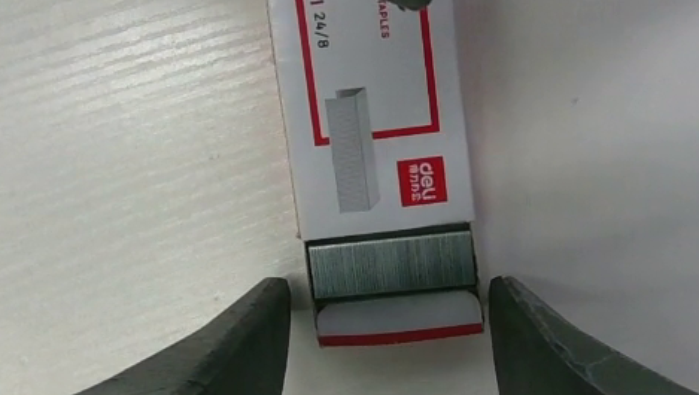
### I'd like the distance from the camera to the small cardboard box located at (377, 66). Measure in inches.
5.6 inches.

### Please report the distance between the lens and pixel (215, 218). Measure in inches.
6.1 inches.

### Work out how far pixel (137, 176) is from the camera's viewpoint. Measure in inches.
6.1 inches.

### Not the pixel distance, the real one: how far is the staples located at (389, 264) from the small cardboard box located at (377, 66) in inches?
1.8 inches.

